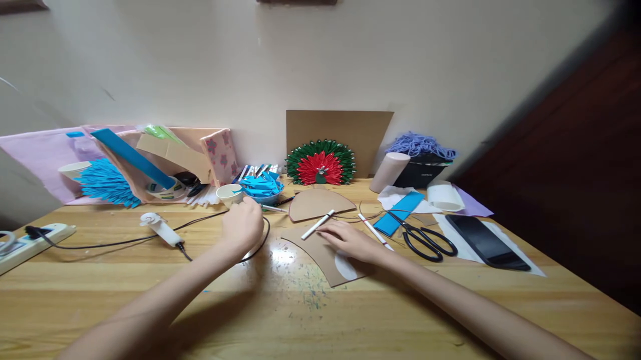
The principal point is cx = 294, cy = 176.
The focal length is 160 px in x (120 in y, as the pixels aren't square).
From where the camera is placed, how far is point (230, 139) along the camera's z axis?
50.5 centimetres

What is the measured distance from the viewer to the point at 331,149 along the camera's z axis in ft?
1.709

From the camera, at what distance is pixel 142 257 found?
32.8cm

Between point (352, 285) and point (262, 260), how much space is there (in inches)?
6.91

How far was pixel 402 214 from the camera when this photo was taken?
0.436 m

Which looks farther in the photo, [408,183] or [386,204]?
[408,183]

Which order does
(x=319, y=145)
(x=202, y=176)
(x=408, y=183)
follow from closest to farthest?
(x=202, y=176) → (x=319, y=145) → (x=408, y=183)

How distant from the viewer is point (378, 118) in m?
0.469

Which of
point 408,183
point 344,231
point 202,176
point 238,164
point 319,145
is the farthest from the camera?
point 408,183

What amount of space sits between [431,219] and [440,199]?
10.6 cm

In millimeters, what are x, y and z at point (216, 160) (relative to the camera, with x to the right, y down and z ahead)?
(-207, -57, 418)

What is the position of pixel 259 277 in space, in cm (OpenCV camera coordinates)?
(-6.5, 24.7, 29.3)

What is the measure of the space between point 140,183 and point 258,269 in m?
0.446

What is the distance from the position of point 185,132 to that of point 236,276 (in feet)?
1.758

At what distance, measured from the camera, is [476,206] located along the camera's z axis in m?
0.466

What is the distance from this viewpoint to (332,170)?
54.5 cm

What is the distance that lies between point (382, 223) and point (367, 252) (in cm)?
16.9

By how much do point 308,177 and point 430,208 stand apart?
0.379 meters

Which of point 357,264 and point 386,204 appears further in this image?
point 386,204

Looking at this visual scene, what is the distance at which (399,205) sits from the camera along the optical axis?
469 mm

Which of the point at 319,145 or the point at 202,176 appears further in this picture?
the point at 319,145

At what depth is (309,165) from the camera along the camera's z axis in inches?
21.20

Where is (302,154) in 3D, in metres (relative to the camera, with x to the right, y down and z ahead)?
(0.025, -0.102, 0.530)
